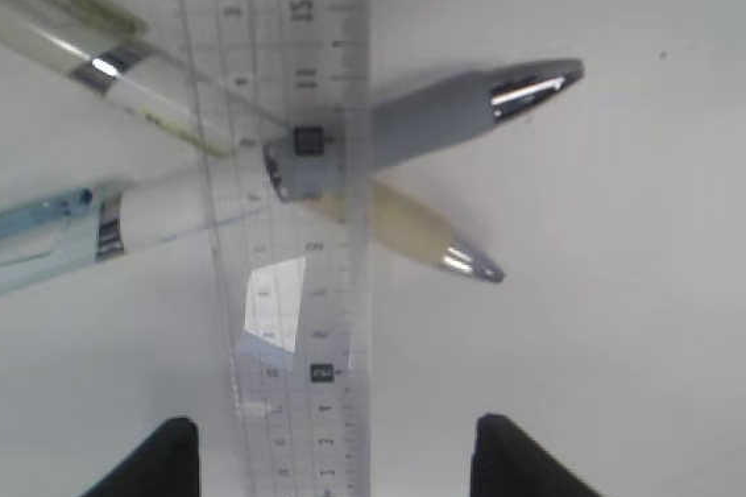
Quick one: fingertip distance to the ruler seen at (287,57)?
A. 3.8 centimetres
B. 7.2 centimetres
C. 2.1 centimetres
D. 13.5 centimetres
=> B.
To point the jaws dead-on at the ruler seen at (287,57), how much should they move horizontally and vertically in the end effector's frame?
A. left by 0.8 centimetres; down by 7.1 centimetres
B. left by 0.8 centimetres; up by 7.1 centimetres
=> B.
